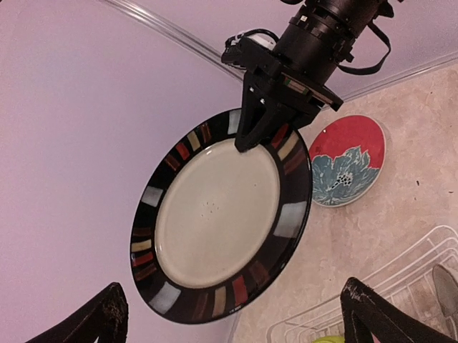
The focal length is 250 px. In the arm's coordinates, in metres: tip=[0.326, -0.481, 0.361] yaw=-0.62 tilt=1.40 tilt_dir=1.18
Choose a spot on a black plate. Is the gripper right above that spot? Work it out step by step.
Black plate: at (180, 304)
Spot straight below the gripper: (428, 316)
Gap right in the image ≈ -0.118 m
Gap up in the image ≈ 0.033 m
Image right, in the arm's axes = (cos(yaw), sin(yaw)) = (cos(-0.62), sin(-0.62)) = (0.814, -0.581)
Image up, in the arm's axes = (-sin(yaw), cos(yaw)) = (0.581, 0.814)
Move = gap right × image right + gap up × image up = -0.118 × (0.814, -0.581) + 0.033 × (0.581, 0.814) = (-0.077, 0.095) m
Goal = tip + move = (0.326, -0.481) + (-0.077, 0.095) = (0.249, -0.386) m
Length of the move = √((-0.077)² + 0.095²) = 0.122 m
Lined up (within 0.02 m)? 0.122 ≥ 0.02, so no
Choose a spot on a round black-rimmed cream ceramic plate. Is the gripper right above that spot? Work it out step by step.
Round black-rimmed cream ceramic plate: at (222, 214)
Spot straight below the gripper: (428, 316)
Gap right in the image ≈ -0.080 m
Gap up in the image ≈ 0.117 m
Image right, in the arm's axes = (cos(yaw), sin(yaw)) = (cos(-0.62), sin(-0.62)) = (0.814, -0.581)
Image up, in the arm's axes = (-sin(yaw), cos(yaw)) = (0.581, 0.814)
Move = gap right × image right + gap up × image up = -0.080 × (0.814, -0.581) + 0.117 × (0.581, 0.814) = (0.003, 0.142) m
Goal = tip + move = (0.326, -0.481) + (0.003, 0.142) = (0.329, -0.339) m
Length of the move = √(0.003² + 0.142²) = 0.142 m
Lined up (within 0.02 m)? 0.142 ≥ 0.02, so no
